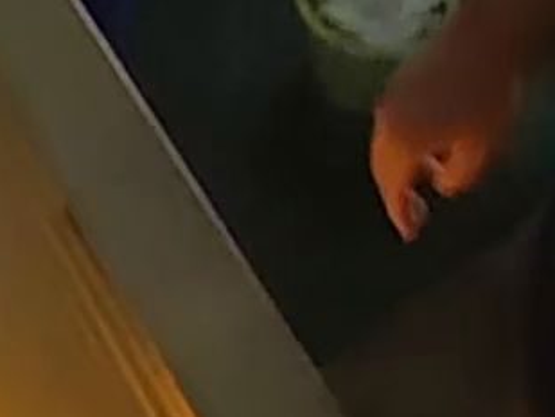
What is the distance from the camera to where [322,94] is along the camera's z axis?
211.1 centimetres

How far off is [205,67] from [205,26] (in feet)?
0.289

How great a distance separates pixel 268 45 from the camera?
6.997 ft

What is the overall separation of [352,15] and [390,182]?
112.2cm

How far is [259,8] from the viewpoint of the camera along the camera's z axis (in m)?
2.169

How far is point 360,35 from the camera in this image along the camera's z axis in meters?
1.814

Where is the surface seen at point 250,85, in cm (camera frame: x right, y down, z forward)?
(-5.2, -23.2, 209.0)

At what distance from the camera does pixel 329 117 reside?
209.6cm

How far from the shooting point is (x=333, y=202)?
1.104 m

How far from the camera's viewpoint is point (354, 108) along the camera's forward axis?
2.109 meters

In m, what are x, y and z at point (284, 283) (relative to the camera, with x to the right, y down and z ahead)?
(0.006, 0.069, 1.036)

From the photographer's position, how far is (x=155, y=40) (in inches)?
83.03

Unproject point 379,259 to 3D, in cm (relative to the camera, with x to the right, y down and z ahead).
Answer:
(9.6, 4.8, 106.9)

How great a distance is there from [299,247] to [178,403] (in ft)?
1.533

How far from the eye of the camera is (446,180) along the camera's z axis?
28.08 inches
